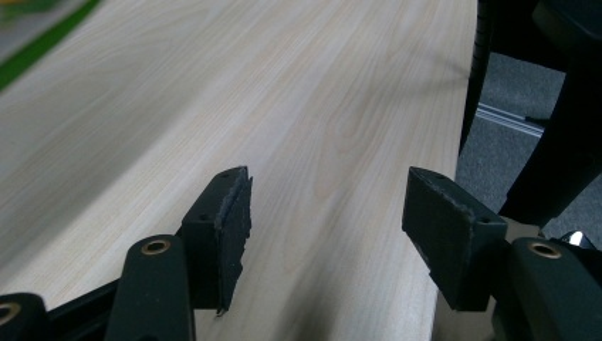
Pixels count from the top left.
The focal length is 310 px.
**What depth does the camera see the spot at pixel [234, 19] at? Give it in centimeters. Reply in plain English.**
The depth of the spot at pixel [234, 19] is 27.2 centimeters.

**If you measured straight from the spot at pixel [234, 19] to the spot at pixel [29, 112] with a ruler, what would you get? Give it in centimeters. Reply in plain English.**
distance from the spot at pixel [234, 19] to the spot at pixel [29, 112] is roughly 16.9 centimeters

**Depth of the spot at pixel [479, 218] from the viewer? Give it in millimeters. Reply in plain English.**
From where the picture was taken, the spot at pixel [479, 218] is about 70 millimeters away.

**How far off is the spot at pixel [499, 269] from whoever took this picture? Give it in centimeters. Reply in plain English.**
The distance between the lens and the spot at pixel [499, 269] is 7.1 centimeters.

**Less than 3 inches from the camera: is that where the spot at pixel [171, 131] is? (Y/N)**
N

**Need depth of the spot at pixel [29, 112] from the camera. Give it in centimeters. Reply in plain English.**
In this image, the depth of the spot at pixel [29, 112] is roughly 18.9 centimeters.

